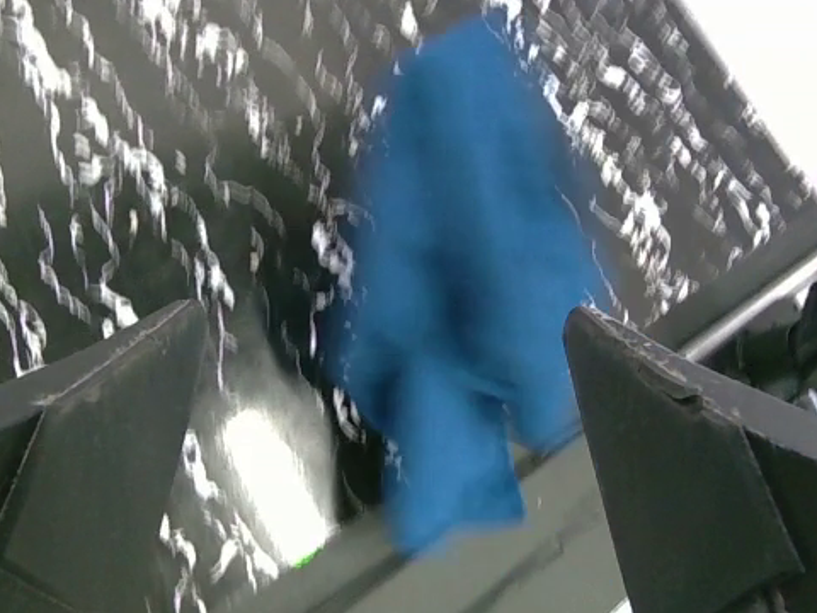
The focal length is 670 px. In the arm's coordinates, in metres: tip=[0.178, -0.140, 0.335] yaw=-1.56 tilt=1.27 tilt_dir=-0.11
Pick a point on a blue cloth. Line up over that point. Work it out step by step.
Blue cloth: at (438, 326)
Spot straight below the gripper: (204, 432)
Offset right in the picture: about 0.145 m
Offset up in the picture: about 0.073 m
Picture right, in the arm's axes = (cos(yaw), sin(yaw)) = (cos(-1.56), sin(-1.56)) = (0.011, -1.000)
Picture up, in the arm's axes = (-sin(yaw), cos(yaw)) = (1.000, 0.011)
Move = offset right * picture right + offset up * picture up = 0.145 * (0.011, -1.000) + 0.073 * (1.000, 0.011) = (0.075, -0.144) m
Target = tip + move = (0.178, -0.140) + (0.075, -0.144) = (0.253, -0.284) m
Distance to move = sqrt(0.075^2 + (-0.144)^2) = 0.162 m
Lined up before moving (within 0.02 m)? 0.162 >= 0.02, so no
